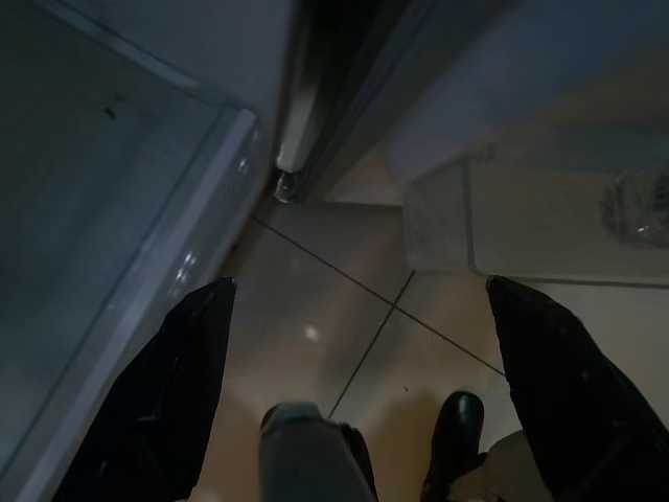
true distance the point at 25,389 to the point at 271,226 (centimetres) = 38.0
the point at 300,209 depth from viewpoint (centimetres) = 63.5
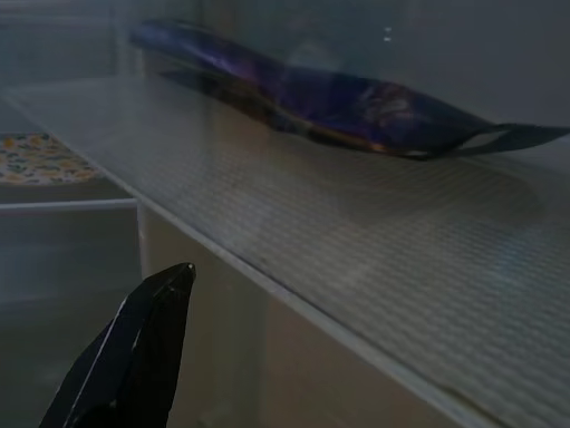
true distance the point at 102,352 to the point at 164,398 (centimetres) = 2.2
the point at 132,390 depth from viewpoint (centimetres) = 7.6
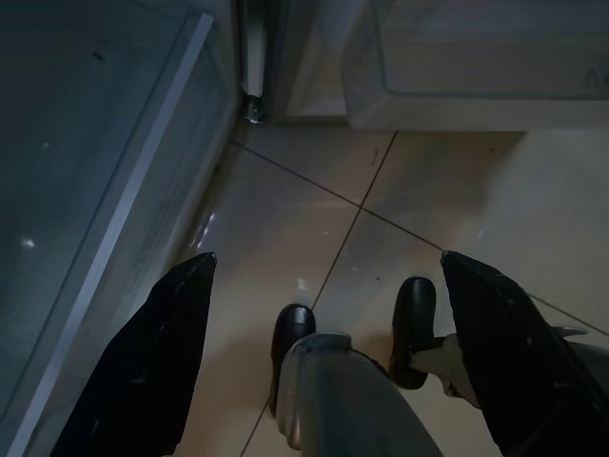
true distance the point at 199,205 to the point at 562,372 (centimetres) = 62.4
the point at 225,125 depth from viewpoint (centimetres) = 59.1
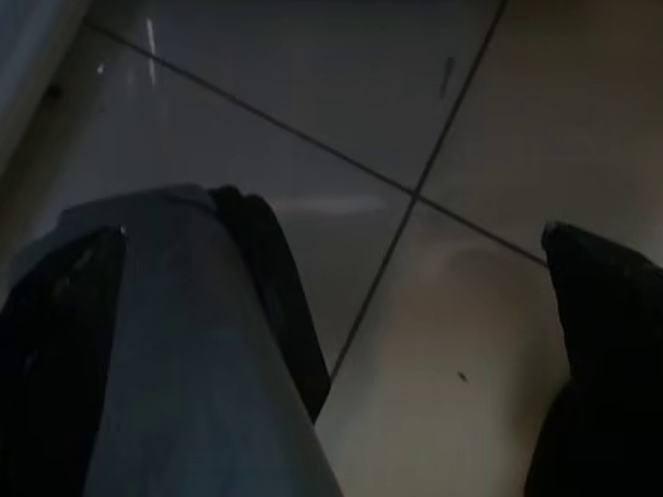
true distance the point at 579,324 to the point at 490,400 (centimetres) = 40.8
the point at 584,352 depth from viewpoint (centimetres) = 10.3
